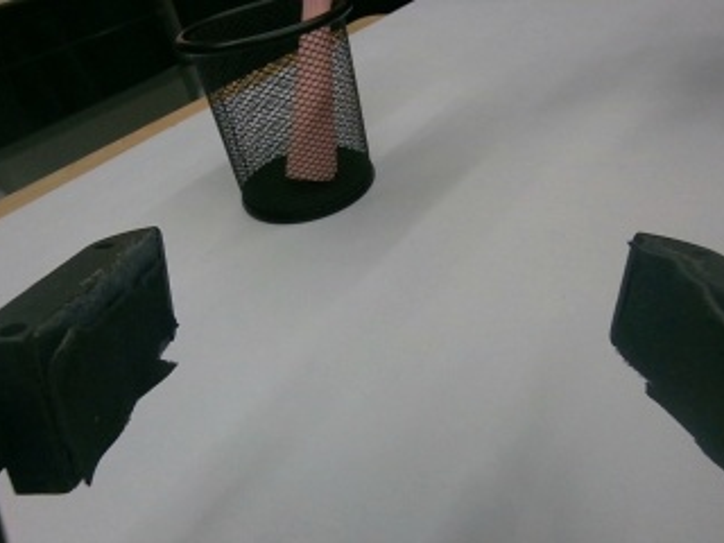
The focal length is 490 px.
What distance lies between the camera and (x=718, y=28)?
39.1cm

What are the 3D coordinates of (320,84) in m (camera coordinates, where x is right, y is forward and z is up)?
(-0.021, 0.243, 0.093)

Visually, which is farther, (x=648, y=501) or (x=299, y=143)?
(x=299, y=143)

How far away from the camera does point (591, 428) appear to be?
15.3 cm

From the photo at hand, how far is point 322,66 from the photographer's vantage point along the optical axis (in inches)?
9.40

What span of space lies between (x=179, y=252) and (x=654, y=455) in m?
0.24

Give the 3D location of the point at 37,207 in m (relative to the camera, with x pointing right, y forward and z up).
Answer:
(-0.242, 0.361, 0.048)

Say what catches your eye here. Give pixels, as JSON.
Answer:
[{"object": "black mesh cup", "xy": [288, 121]}]

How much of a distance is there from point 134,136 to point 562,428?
1.574 ft

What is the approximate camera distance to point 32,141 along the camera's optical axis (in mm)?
1473

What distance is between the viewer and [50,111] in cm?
156.9

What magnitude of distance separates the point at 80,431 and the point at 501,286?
173 mm

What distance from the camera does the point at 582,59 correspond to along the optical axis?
1.286 ft

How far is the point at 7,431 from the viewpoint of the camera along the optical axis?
6.5 centimetres

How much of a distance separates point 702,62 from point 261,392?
380 mm

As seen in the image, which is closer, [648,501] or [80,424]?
[80,424]

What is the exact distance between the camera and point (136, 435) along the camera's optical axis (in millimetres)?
182

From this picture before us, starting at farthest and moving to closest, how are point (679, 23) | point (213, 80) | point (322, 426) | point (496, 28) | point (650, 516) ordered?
point (496, 28)
point (679, 23)
point (213, 80)
point (322, 426)
point (650, 516)
